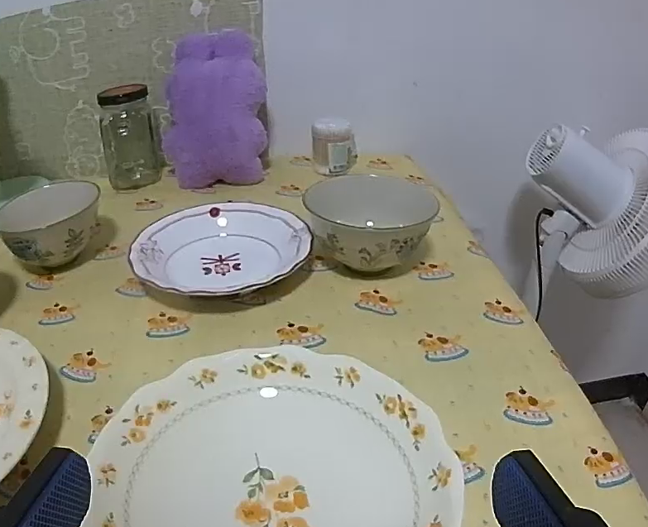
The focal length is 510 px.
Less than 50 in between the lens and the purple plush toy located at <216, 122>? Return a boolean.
true
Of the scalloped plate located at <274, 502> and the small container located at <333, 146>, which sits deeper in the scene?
the small container
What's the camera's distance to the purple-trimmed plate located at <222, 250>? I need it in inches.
~20.5 in
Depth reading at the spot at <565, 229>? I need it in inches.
~28.9 in
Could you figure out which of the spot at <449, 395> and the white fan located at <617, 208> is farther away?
the white fan located at <617, 208>
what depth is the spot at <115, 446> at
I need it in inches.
~10.8 in
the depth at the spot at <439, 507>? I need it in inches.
~9.7 in
